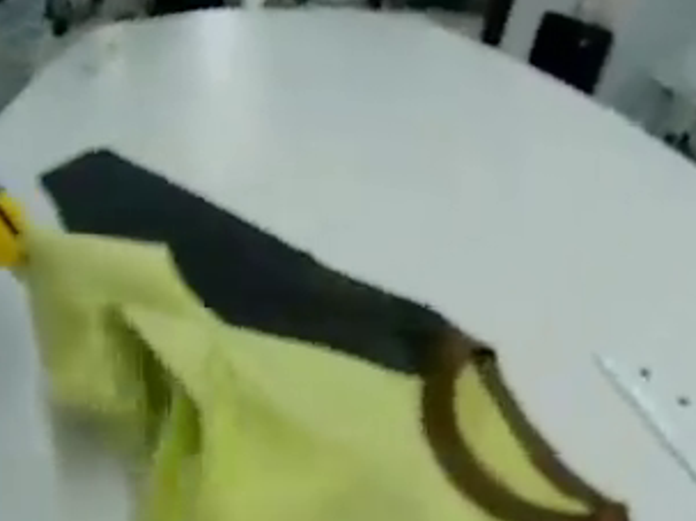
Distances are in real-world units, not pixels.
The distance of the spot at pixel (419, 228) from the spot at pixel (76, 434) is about 12 in.
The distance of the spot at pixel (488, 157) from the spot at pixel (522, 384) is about 14 in.
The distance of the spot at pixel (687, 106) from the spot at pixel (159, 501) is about 128 in.
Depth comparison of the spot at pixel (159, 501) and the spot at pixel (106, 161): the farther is the spot at pixel (106, 161).
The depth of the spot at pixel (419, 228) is 16 in.
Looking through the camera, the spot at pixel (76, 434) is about 8 in away.
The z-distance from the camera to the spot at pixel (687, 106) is 93 in.
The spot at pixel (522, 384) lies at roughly 11 in from the camera.
